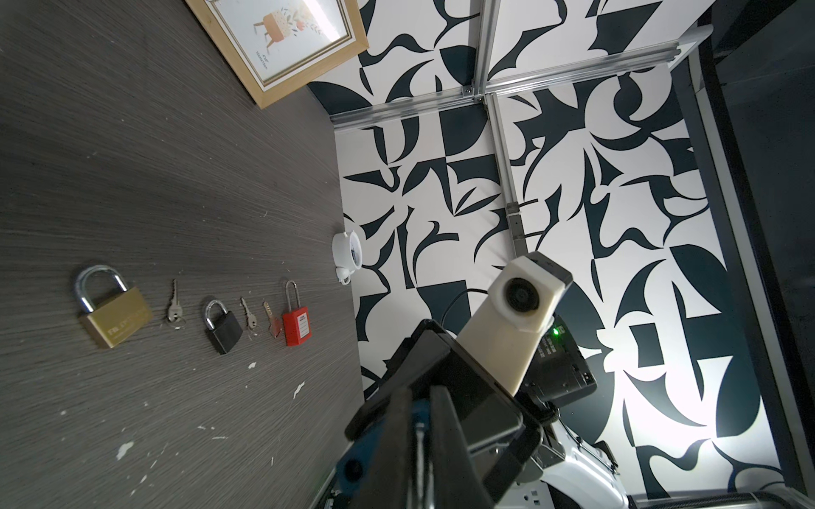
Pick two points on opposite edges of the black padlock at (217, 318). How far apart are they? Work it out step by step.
Physical size ~ 5.0 cm
Endpoints: (209, 302), (233, 346)
Size in pixels = sqrt((233 - 209)**2 + (346 - 302)**2) = 50 px
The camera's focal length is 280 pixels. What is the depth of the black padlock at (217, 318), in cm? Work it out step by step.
Distance = focal length * physical size / size in pixels = 280 * 5.0 / 50 = 28.0 cm
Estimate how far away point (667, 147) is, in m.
0.738
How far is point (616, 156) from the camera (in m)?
0.750
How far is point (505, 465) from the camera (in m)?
0.172
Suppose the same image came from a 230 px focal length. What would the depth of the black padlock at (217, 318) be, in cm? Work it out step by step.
Distance = focal length * physical size / size in pixels = 230 * 5.0 / 50 = 23.0 cm
